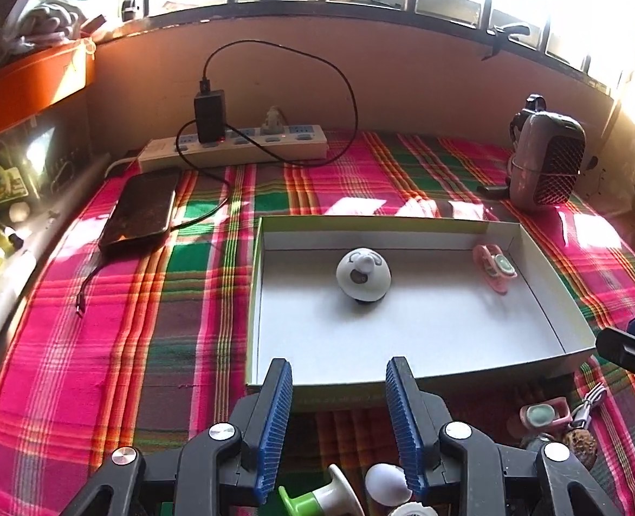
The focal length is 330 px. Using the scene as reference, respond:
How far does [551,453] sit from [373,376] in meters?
0.144

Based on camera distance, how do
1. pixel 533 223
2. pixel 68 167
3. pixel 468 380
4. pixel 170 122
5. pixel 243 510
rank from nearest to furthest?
pixel 243 510, pixel 468 380, pixel 533 223, pixel 68 167, pixel 170 122

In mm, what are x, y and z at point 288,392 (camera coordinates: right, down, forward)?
(-10, 46, 107)

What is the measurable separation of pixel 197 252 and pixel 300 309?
0.370ft

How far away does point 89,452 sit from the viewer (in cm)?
14.2

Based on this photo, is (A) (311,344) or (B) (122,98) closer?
(A) (311,344)

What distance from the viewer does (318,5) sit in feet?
1.298

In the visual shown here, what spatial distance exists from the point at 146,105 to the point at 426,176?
0.447m

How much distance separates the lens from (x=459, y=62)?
1.495 ft

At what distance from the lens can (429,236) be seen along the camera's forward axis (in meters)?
0.279

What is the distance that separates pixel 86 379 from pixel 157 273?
0.108m

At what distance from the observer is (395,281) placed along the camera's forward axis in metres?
0.258

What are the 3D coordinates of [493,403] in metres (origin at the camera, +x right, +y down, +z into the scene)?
(0.113, 0.093, 0.178)

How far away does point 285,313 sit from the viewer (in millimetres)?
230

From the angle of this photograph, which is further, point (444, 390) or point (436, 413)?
point (444, 390)

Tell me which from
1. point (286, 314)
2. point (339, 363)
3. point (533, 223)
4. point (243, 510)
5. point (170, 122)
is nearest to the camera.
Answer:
point (243, 510)

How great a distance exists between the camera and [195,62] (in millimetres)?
429

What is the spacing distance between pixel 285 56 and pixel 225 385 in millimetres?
464

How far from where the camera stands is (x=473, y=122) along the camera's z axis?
532 mm

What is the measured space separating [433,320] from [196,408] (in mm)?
173

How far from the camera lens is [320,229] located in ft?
0.884

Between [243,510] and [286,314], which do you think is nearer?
[243,510]

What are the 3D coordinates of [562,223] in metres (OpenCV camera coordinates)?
(0.329, -0.054, 0.361)
